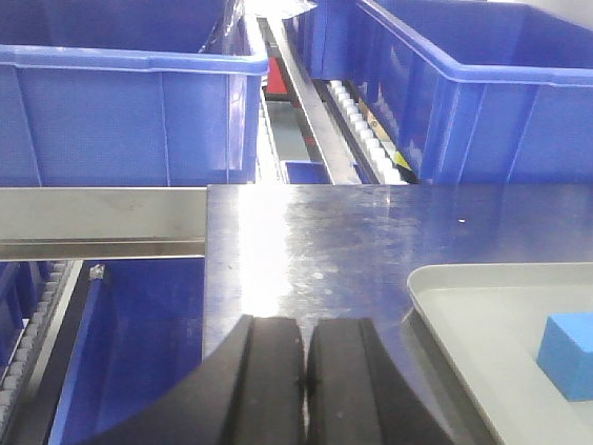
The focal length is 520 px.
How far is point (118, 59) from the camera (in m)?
0.501
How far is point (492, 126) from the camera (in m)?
0.604
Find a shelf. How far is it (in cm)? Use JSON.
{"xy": [85, 216], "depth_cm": 59.8}
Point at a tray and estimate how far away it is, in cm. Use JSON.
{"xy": [473, 317], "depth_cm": 36.9}
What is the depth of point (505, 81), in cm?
56.7
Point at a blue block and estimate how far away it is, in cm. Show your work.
Location: (588, 355)
Opposite edges: (587, 313), (590, 400)
Apparent size = √((590 - 587)² + (400 - 313)²) = 87 px
Real size ≈ 4.9 cm
Distance from the camera = focal length · real size / apparent size = 520 · 4.9 / 87 = 29.3 cm
